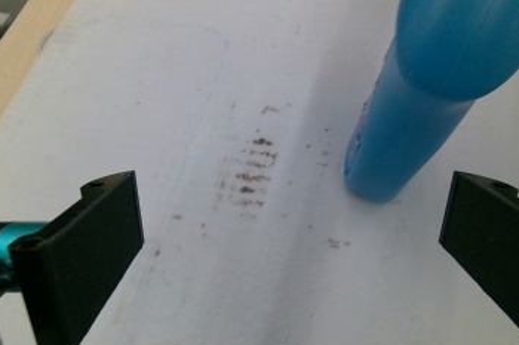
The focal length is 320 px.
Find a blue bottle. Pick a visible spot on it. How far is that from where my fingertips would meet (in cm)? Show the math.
Where the fingertips would meet: pixel (290, 197), depth ≈ 11.4 cm
Blue bottle: pixel (466, 39), depth ≈ 10.7 cm
Ahead = object depth - fingertip depth = 10.7 - 11.4 = -0.7 cm
Right of the fingertips ≈ 5.9 cm
Down from the fingertips ≈ -5.3 cm
Distance = sqrt(ahead^2 + right^2 + down^2) = sqrt((-0.7)^2 + 5.9^2 + (-5.3)^2) = 8.0 cm
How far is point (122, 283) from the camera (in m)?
0.245
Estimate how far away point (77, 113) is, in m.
0.311
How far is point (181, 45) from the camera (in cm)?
33.0
